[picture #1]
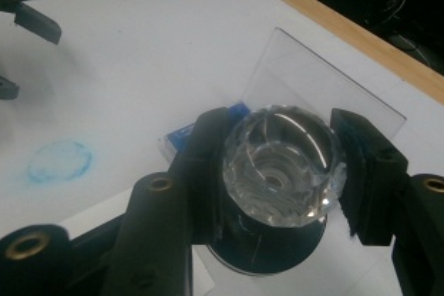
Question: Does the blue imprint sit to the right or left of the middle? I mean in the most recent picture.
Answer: left

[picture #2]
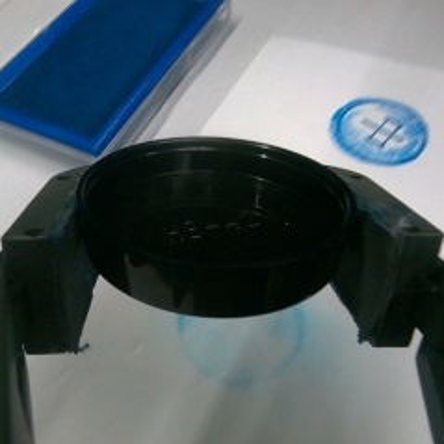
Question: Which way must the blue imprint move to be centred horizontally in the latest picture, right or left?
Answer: left

